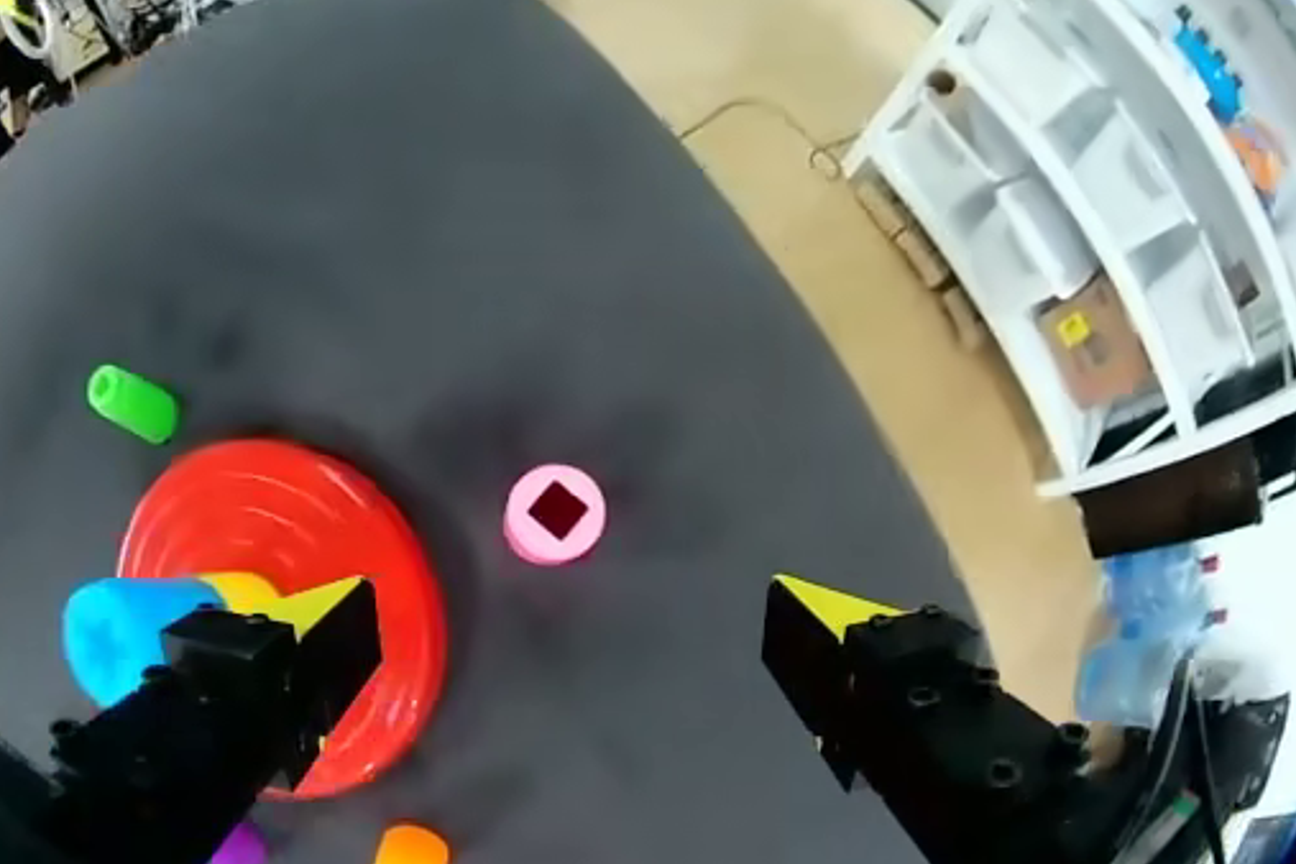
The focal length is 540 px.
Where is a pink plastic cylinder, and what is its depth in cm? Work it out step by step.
Location: (555, 504)
Edges: (504, 513), (604, 513)
Size in pixels = 604 - 504 = 100 px
Actual size ≈ 3.6 cm
Distance = focal length × actual size / size in pixels = 540 × 3.6 / 100 = 19.4 cm
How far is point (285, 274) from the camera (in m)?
0.26
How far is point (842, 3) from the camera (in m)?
1.67
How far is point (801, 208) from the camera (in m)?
1.23
